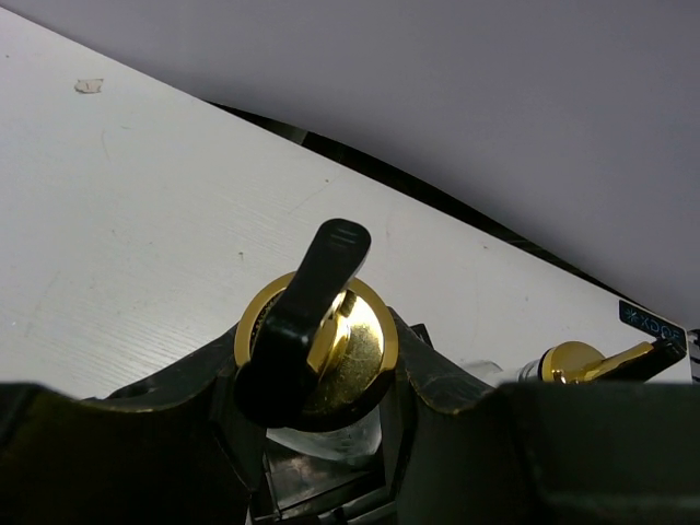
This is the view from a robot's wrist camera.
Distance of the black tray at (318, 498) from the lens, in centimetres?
approx. 32.5 cm

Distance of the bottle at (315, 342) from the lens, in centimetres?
approx. 9.4 cm

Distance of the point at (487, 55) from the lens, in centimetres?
approx. 40.7 cm

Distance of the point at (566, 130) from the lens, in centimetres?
approx. 43.9 cm

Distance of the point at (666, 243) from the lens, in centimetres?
approx. 50.4 cm

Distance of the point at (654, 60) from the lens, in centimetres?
approx. 35.8 cm

